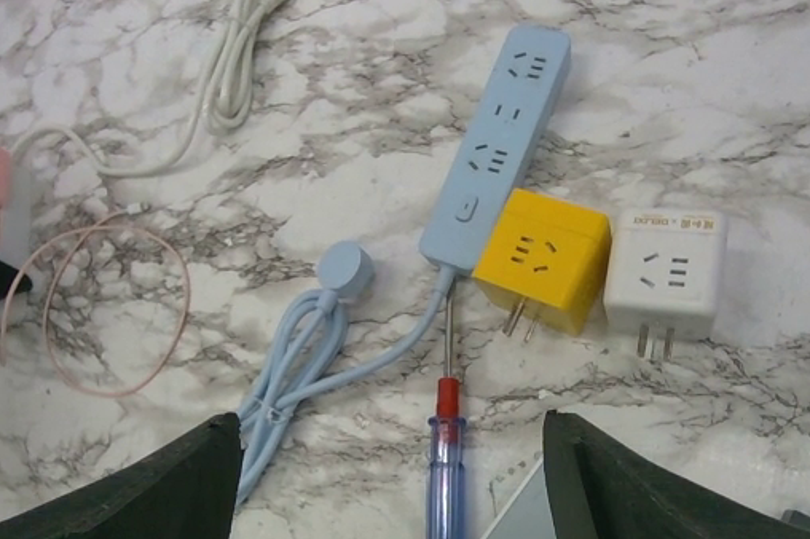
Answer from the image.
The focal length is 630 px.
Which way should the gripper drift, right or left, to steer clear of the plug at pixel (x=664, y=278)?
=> left
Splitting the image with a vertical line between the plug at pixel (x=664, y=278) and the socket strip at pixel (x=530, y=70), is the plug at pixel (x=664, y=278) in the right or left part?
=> right
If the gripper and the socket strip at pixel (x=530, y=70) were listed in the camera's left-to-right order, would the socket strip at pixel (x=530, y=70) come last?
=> yes
